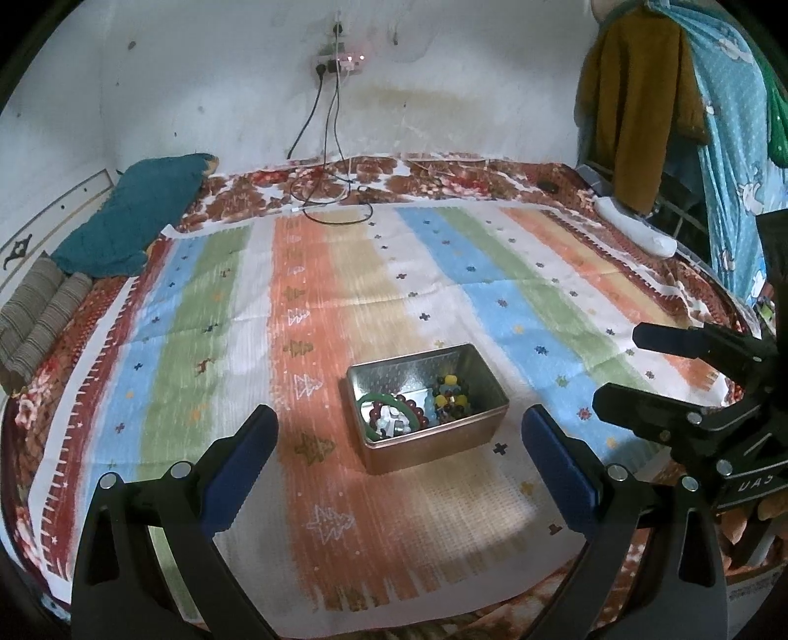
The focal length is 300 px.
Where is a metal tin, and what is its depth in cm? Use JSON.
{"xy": [411, 376], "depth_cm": 33.3}
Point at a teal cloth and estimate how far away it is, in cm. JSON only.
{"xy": [157, 189], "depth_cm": 61.7}
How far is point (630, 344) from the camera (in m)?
0.430
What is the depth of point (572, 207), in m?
0.981
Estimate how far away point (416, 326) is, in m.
0.439
